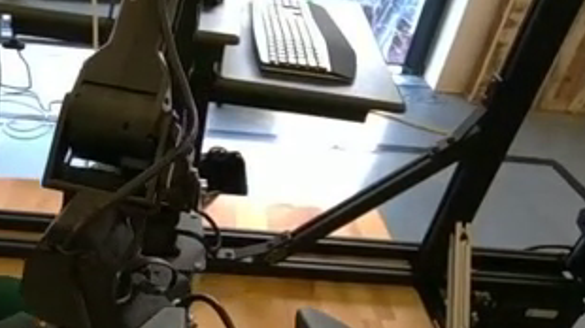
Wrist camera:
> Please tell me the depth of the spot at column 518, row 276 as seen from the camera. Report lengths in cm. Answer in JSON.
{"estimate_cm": 89.0}
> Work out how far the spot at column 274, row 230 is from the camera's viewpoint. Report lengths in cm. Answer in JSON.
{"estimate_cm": 86.0}
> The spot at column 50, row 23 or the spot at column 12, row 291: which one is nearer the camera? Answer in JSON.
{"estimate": "spot at column 12, row 291"}
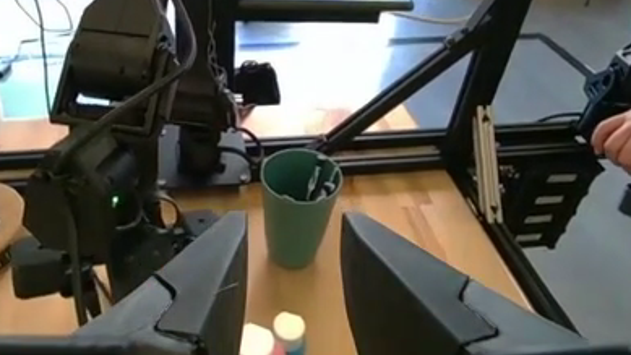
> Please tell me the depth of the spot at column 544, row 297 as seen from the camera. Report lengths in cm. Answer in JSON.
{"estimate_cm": 63.6}
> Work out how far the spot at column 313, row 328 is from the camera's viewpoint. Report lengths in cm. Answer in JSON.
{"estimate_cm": 56.8}
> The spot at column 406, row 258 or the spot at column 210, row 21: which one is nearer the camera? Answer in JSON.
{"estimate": "spot at column 406, row 258"}
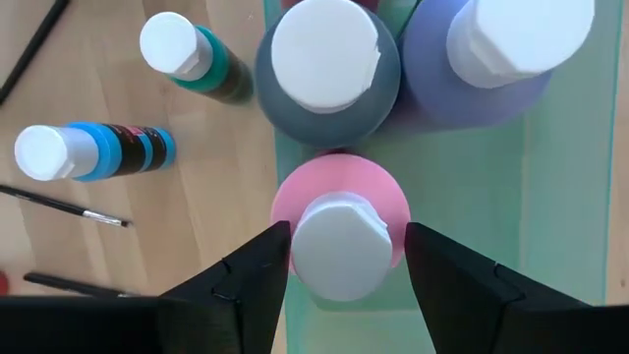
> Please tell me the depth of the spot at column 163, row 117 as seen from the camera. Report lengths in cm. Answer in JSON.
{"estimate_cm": 24.7}
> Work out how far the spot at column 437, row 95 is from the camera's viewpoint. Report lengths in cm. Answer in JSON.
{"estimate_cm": 10.1}
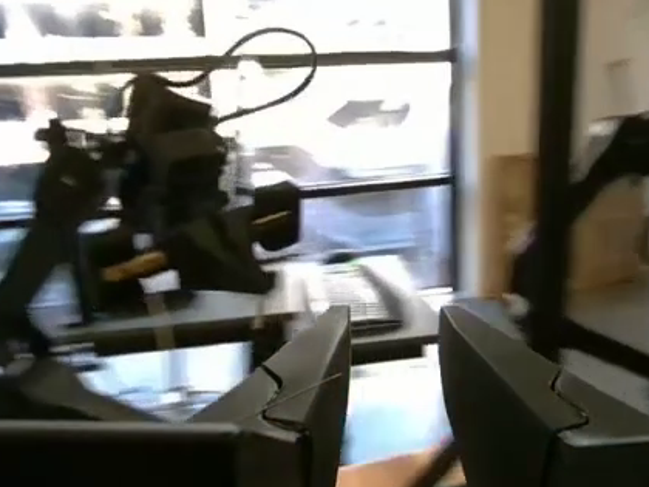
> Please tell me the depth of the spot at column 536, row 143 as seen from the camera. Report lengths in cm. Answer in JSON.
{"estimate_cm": 49.9}
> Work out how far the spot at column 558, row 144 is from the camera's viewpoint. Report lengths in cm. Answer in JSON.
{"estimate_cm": 49.1}
